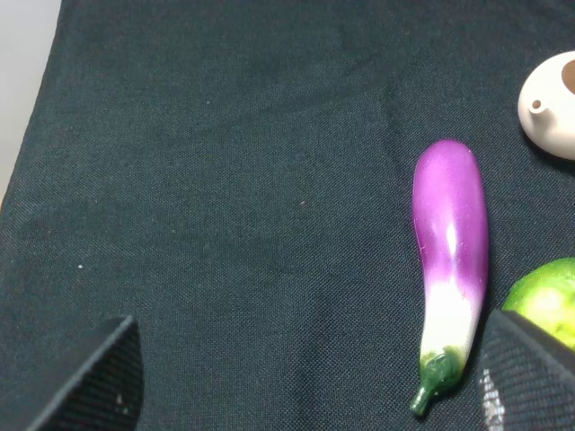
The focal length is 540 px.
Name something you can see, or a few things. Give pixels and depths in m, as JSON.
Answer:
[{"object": "eggplant", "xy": [449, 243], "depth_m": 0.359}]

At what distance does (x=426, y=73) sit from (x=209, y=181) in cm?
21.8

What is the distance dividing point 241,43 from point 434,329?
320 mm

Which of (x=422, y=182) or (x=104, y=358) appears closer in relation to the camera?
(x=104, y=358)

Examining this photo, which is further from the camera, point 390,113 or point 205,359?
point 390,113

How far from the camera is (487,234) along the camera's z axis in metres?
0.38

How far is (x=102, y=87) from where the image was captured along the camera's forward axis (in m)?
0.49

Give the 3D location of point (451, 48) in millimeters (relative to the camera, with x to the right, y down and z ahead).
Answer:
(150, -150, 504)

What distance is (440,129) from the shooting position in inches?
17.91

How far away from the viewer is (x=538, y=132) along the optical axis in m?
0.42

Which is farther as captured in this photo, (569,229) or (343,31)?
(343,31)

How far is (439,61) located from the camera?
496mm

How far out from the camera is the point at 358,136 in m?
0.45

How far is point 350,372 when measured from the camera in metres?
0.35

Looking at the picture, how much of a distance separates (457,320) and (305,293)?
0.335 ft

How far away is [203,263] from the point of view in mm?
396

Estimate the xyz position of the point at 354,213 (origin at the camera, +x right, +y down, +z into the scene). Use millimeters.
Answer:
(51, 0, 415)

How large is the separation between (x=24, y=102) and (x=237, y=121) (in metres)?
0.19
